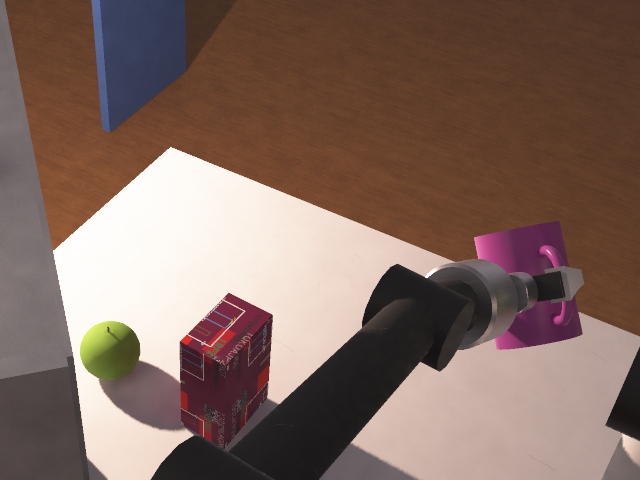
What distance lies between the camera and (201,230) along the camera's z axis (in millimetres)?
1518

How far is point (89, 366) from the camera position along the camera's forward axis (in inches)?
49.44

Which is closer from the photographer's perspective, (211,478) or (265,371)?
(211,478)

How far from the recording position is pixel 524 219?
303.2 centimetres

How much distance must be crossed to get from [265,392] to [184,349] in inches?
6.64

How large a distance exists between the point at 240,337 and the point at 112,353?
193 mm

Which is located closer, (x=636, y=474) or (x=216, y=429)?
(x=636, y=474)

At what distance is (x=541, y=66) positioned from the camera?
12.118 feet

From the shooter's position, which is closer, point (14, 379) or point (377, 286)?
point (14, 379)

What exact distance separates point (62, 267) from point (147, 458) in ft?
1.177

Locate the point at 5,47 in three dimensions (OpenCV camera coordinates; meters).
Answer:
(-0.224, -0.137, 0.712)

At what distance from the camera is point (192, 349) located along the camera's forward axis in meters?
1.137

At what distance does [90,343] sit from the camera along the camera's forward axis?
1.252 m

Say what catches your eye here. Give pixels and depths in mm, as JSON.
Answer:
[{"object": "box", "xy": [225, 369], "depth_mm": 1124}]

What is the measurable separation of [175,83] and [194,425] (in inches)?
92.49

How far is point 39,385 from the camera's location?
1.654ft

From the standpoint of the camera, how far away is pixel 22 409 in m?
0.512

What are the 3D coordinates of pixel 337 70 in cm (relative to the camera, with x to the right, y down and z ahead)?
(6.2, -60.4, 356.5)
